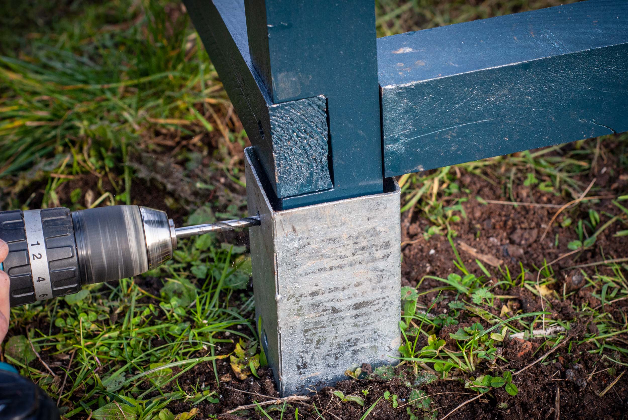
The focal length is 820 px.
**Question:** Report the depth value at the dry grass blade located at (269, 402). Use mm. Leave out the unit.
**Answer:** 601

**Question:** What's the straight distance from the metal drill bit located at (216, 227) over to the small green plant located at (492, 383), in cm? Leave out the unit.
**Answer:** 23.1

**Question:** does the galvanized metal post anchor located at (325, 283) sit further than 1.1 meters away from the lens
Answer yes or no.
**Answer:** no

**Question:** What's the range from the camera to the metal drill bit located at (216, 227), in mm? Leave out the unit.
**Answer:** 575

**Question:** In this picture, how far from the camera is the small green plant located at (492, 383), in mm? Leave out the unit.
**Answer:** 599

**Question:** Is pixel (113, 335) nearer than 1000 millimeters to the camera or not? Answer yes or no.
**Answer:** yes

